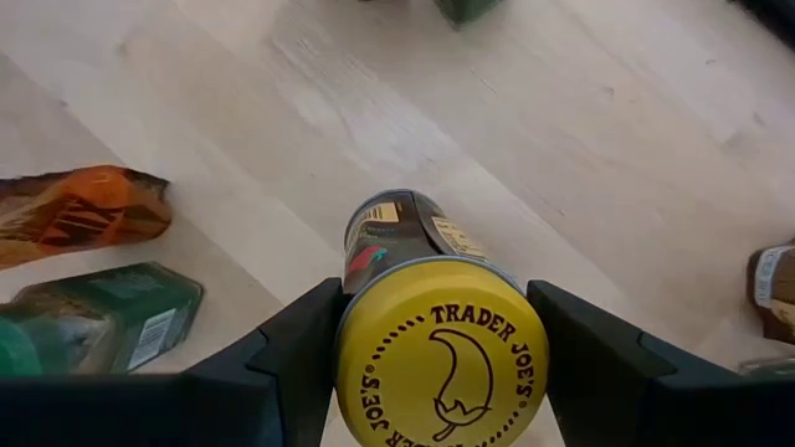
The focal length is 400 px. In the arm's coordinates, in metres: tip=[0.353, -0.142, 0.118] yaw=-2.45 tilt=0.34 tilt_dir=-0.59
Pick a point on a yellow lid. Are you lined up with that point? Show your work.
Yellow lid: at (441, 361)
Spot straight below the gripper: (437, 292)
Gap right in the image ≈ 0.001 m
Gap up in the image ≈ -0.007 m
Image right, in the arm's axes = (cos(yaw), sin(yaw)) = (cos(-2.45), sin(-2.45)) = (-0.770, -0.638)
Image up, in the arm's axes = (-sin(yaw), cos(yaw)) = (0.638, -0.770)
Move = gap right × image right + gap up × image up = 0.001 × (-0.770, -0.638) + (-0.007) × (0.638, -0.770) = (-0.005, 0.005) m
Target = tip + move = (0.353, -0.142) + (-0.005, 0.005) = (0.348, -0.137) m
Distance to move = √((-0.005)² + 0.005²) = 0.007 m
Lined up (within 0.02 m)? 0.007 < 0.02, so yes
